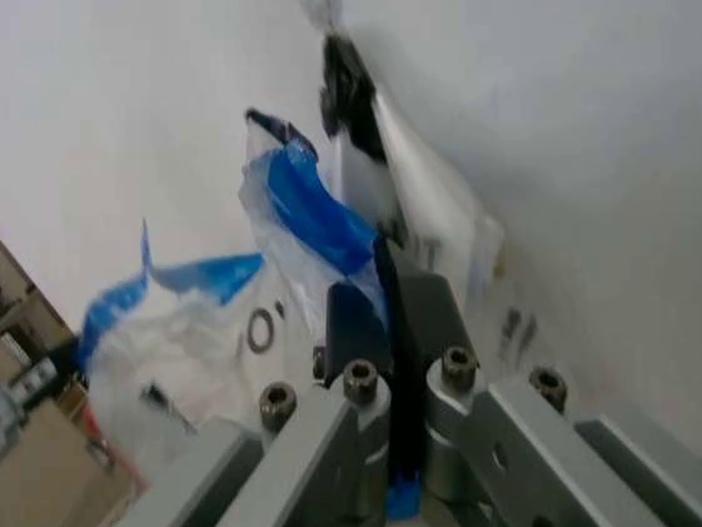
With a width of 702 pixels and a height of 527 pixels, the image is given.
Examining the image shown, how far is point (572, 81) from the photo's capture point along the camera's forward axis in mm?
385

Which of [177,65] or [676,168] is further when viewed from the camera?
[177,65]

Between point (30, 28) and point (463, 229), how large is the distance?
61.6 cm

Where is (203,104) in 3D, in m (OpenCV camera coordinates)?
(-0.190, -0.153, 0.512)

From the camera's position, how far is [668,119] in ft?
1.233

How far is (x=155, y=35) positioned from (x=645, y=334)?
636 mm

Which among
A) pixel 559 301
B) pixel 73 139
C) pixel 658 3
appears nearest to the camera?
pixel 658 3

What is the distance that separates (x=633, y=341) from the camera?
47.6cm

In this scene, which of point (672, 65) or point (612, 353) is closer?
point (672, 65)

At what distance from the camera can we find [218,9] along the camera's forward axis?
0.453 metres

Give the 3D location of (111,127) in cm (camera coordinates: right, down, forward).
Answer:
(-34.8, -14.9, 57.2)

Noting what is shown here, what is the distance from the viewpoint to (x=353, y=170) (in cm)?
45.9

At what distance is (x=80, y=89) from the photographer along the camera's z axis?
56.1 centimetres

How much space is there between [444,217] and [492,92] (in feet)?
0.365

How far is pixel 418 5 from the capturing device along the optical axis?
0.394 m

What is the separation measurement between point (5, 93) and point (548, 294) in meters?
0.818

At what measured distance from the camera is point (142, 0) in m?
0.475

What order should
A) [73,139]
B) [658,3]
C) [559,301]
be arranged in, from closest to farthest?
[658,3]
[559,301]
[73,139]

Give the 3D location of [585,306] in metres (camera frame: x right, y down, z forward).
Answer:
(0.269, 0.037, 0.476)

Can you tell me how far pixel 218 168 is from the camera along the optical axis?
1.795 ft

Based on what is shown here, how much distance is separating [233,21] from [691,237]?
50.8cm

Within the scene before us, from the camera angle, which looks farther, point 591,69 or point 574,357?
point 574,357

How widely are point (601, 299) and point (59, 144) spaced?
0.780 metres
